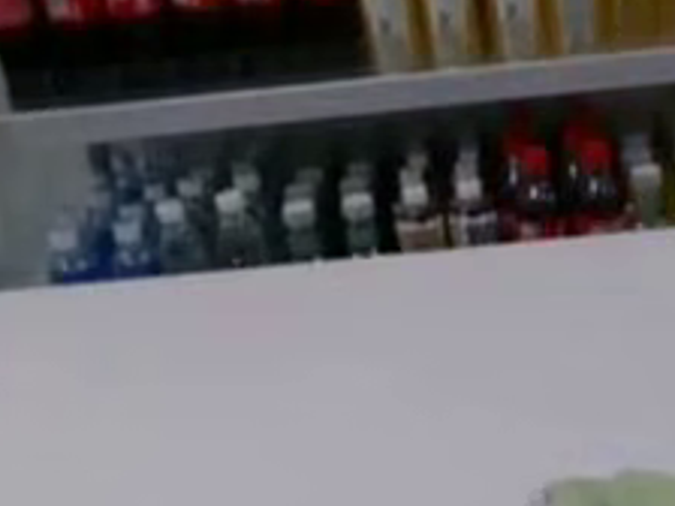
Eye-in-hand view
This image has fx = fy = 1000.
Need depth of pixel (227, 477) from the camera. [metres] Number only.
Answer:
0.363
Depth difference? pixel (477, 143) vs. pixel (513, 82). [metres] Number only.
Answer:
0.218
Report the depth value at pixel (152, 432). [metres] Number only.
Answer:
0.399
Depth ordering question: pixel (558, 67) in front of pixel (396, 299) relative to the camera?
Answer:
No.
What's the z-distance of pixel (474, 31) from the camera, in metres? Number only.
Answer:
1.153
